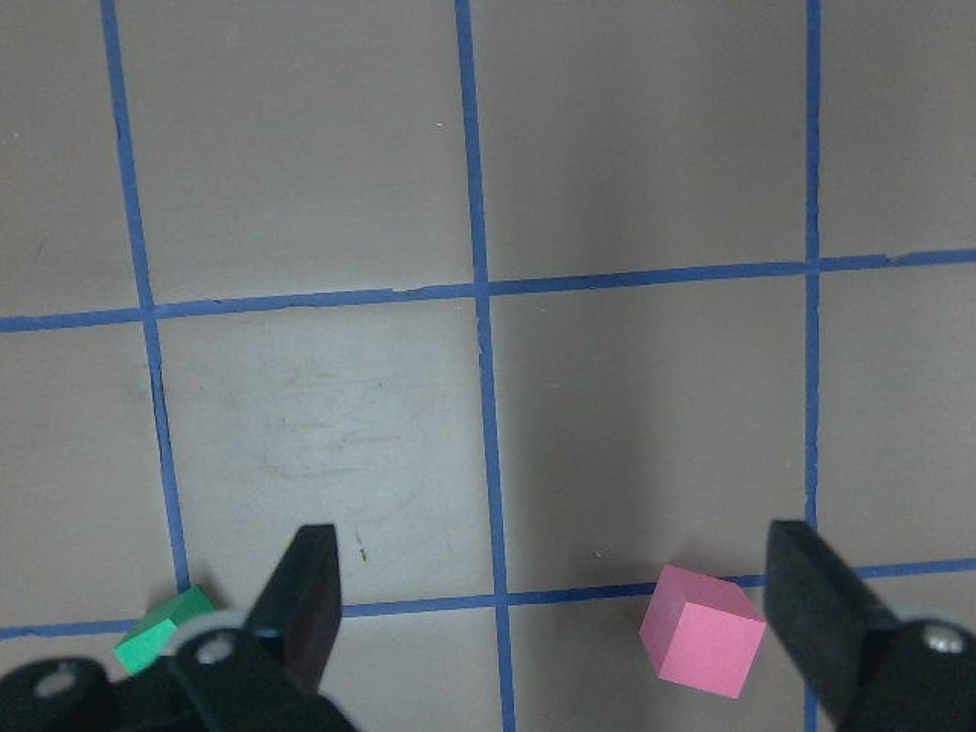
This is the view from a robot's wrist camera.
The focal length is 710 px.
- If a grasp were aimed at the exact centre of this view, on which side of the green cube @ column 144, row 641 would the gripper close, right or left?
[1] left
[2] right
- 2
- Suppose the green cube @ column 144, row 641 is dragged straight away from the pink cube @ column 703, row 629. Which way does it move in the camera's view, left or right?
[1] right
[2] left
- 2
- Imagine arms parked at each side of the frame. Which arm, left or right, would need to stretch less to reach the pink cube @ column 703, row 629?
[1] left
[2] right
- 2
